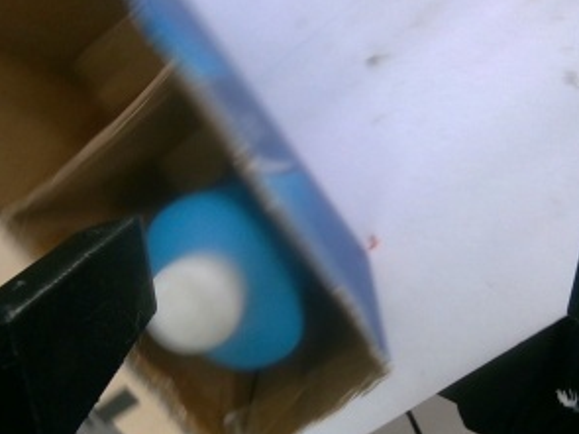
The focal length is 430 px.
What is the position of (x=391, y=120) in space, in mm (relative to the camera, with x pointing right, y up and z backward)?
(76, 71, -311)

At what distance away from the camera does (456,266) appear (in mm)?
332

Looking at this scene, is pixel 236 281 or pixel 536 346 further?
pixel 536 346

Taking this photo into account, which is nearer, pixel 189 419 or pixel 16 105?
pixel 189 419

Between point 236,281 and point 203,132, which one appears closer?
point 236,281

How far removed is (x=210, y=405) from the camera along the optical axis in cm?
21.8

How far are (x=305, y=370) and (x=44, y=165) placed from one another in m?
0.174

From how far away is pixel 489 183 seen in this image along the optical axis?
31.5 centimetres

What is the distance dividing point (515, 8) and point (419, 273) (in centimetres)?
20.5

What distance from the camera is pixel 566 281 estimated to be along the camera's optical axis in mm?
327

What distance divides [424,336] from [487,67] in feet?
0.708

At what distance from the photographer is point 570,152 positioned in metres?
0.304

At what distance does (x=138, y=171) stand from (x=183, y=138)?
43 millimetres

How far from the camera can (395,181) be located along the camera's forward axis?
321 millimetres

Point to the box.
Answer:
(295, 191)

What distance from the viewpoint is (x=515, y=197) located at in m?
0.316

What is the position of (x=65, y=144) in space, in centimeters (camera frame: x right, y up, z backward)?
(-12.8, 4.2, -25.3)

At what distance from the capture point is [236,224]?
17.6 cm

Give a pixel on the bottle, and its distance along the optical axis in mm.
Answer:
(230,283), 152 mm
